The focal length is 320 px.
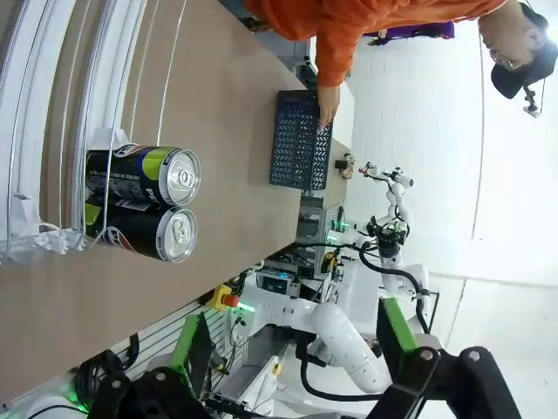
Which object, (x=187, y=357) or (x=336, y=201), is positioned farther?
(x=336, y=201)

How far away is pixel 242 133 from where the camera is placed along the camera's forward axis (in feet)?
2.33

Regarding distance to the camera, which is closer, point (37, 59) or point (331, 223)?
point (37, 59)

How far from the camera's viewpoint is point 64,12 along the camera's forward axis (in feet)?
0.78

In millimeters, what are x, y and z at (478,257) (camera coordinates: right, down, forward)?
(2890, 631, 3932)

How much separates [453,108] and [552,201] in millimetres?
2062

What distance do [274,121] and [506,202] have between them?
14.136ft

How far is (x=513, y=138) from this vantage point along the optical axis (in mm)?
3552

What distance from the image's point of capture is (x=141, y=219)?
292 millimetres

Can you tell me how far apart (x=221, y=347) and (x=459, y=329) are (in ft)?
14.63

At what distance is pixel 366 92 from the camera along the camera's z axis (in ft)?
13.95

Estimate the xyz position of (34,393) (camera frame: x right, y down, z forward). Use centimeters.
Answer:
(-41.2, 30.1, 35.3)

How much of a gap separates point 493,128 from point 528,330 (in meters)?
3.14

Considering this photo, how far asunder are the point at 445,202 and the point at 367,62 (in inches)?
91.72

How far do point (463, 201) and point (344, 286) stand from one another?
230.0 centimetres

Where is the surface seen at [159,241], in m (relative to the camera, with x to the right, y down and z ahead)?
(-0.112, 0.025, 0.283)

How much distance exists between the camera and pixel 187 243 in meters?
0.31

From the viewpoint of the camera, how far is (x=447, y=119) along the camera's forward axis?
389.0 centimetres

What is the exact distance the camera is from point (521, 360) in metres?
3.52

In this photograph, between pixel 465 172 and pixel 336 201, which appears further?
pixel 465 172

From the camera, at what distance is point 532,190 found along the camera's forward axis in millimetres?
3517

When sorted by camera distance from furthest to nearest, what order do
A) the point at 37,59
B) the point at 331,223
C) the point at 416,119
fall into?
the point at 416,119 → the point at 331,223 → the point at 37,59

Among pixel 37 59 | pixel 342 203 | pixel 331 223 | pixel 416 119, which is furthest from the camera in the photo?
pixel 416 119
